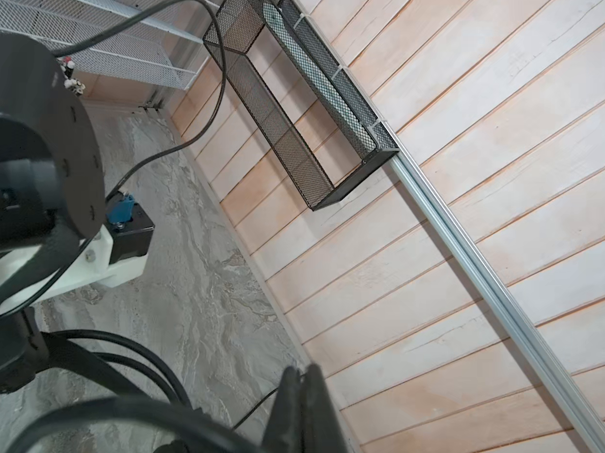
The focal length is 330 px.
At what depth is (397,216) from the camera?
576 mm

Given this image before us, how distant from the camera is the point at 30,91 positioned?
0.324 feet

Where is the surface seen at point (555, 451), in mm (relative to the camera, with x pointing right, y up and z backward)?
(385, -317, -531)

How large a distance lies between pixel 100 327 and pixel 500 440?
2.102 ft

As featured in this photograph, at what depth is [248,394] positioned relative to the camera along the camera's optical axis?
0.555 m

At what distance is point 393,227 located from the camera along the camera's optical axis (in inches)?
22.98

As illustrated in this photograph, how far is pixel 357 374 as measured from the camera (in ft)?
2.205

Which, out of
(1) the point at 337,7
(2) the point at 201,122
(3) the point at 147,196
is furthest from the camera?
(2) the point at 201,122

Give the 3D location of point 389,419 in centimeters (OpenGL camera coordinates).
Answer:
(16.5, -34.3, -65.8)

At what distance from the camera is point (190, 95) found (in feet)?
2.435

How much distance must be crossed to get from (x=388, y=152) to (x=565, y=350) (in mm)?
376

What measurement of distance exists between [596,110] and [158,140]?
2.473 ft

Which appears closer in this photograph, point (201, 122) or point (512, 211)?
point (512, 211)

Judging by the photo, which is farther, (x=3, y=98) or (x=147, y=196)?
(x=147, y=196)

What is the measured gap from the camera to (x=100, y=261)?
0.682 feet

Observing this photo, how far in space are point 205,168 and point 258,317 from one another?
0.345m

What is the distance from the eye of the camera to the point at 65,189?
0.374 ft
